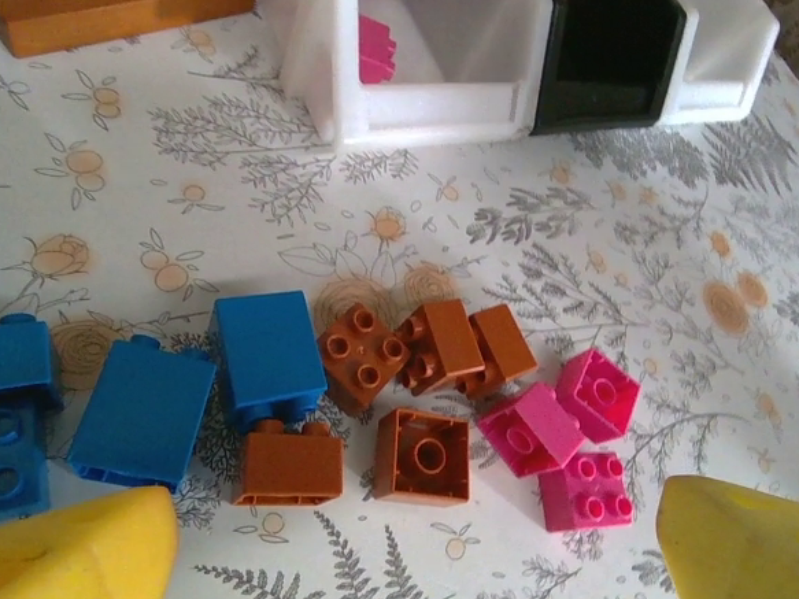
Ignoring the half of the frame that the part of the black container near (616, 32) is in, which half remains to look at, left or right? left
Suppose each object is pasted where the other one was. Is the orange-brown block near (421, 457) now to the right or left of the blue block near (134, 439)? left
